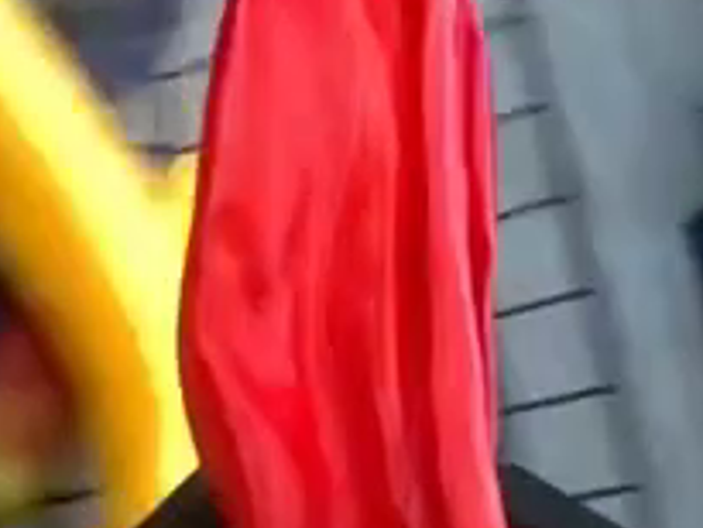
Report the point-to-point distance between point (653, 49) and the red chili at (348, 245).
They're about 2887 millimeters apart.
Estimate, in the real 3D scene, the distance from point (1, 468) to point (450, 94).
~210 millimeters
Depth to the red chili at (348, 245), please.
I'd say 90 millimeters.
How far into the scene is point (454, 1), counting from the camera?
Roughly 100 millimeters.
